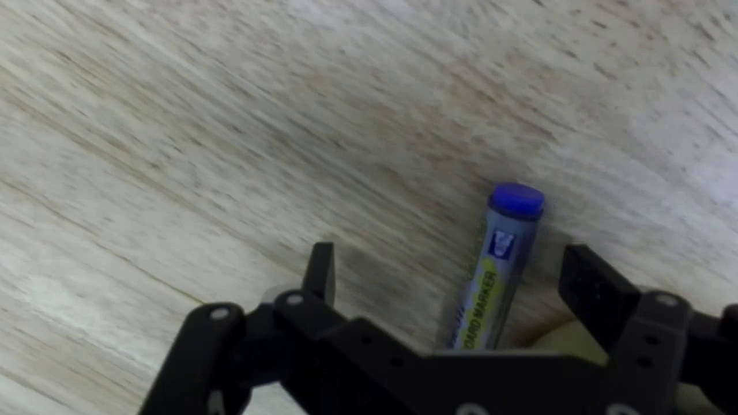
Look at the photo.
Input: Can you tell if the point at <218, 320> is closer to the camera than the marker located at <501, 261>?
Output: Yep
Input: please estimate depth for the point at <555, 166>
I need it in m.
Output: 0.149 meters
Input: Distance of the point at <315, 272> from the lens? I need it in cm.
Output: 13.2 centimeters
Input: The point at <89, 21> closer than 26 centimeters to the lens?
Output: Yep
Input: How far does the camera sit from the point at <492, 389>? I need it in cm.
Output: 8.3 centimeters
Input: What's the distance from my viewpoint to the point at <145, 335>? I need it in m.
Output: 0.197 meters
